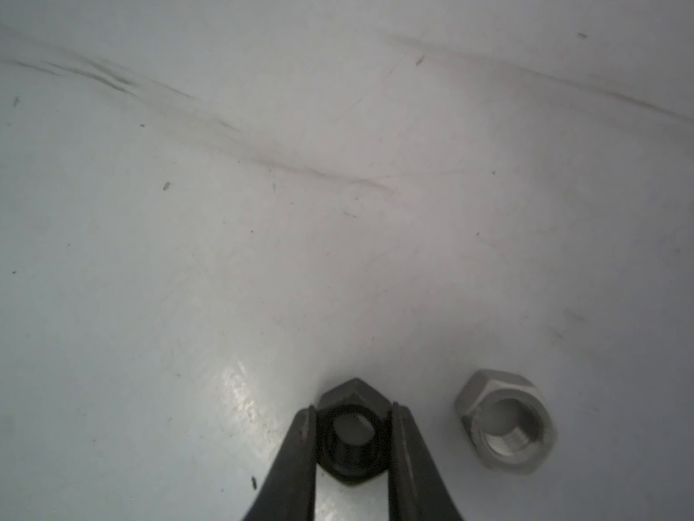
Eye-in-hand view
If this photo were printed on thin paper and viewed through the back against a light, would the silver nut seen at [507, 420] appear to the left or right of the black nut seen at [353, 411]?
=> Left.
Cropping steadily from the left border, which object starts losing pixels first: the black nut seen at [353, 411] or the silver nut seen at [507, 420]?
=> The black nut.
